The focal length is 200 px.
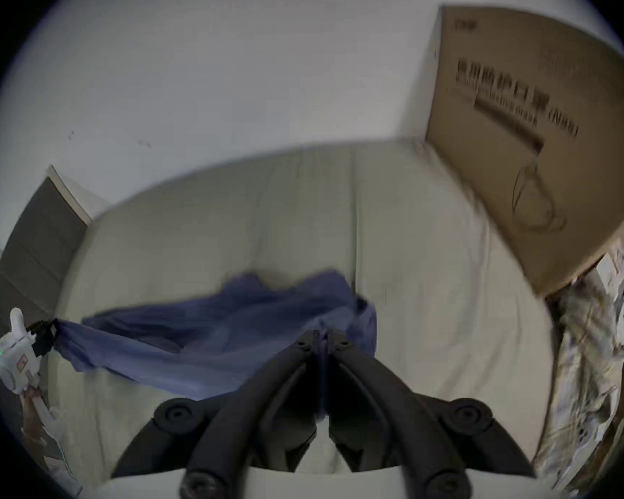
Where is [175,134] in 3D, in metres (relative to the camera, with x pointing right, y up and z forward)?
(-0.423, 0.348, 0.468)

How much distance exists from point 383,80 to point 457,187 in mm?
367

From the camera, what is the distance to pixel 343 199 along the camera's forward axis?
347 mm

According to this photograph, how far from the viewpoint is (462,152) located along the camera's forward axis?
1.294 feet

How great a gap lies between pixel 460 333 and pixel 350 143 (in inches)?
18.27

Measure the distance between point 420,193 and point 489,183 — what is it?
0.200 meters

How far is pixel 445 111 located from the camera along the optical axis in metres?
0.407

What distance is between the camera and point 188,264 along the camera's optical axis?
0.306 metres

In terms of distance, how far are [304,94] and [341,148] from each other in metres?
0.202

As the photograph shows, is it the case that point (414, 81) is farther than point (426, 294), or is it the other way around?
point (414, 81)

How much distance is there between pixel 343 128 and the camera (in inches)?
20.49

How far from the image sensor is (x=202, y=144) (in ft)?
1.714

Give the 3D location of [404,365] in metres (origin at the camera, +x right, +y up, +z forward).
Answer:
(0.105, -0.134, 0.193)

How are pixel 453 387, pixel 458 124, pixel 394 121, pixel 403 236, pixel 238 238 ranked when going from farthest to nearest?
pixel 394 121 → pixel 458 124 → pixel 238 238 → pixel 403 236 → pixel 453 387

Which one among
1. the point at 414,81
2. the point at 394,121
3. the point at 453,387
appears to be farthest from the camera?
the point at 394,121

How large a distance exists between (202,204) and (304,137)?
0.321 metres

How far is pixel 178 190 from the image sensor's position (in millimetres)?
442

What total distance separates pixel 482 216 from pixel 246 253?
1.420 feet

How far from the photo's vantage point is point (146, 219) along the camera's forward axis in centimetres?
40.0

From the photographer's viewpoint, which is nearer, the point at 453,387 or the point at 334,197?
the point at 453,387

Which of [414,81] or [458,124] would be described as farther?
[414,81]

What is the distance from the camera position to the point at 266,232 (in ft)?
1.062

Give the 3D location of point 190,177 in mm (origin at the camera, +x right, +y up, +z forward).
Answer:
(-330, 194, 468)
